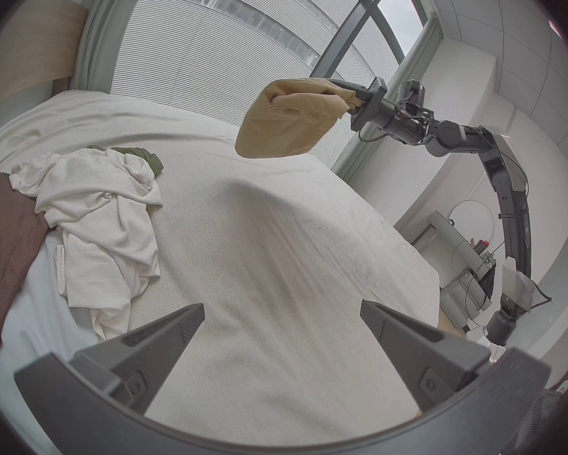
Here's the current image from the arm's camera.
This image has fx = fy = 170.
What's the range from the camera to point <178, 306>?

Its depth is about 15.0 centimetres.

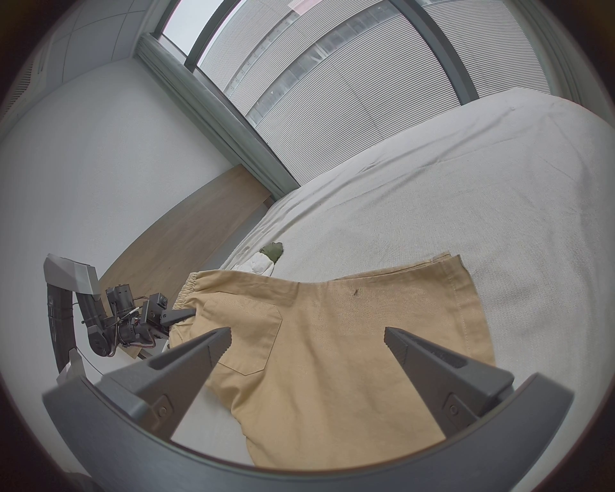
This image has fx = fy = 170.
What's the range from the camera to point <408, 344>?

Its depth is about 6.3 centimetres.

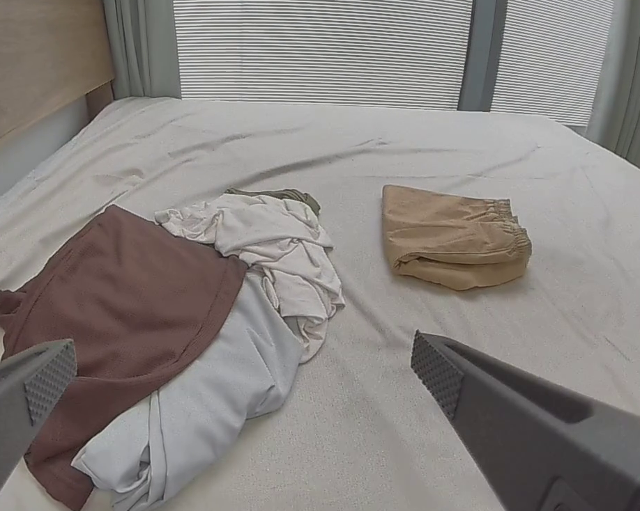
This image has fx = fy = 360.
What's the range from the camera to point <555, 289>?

Its depth is about 57.2 centimetres.

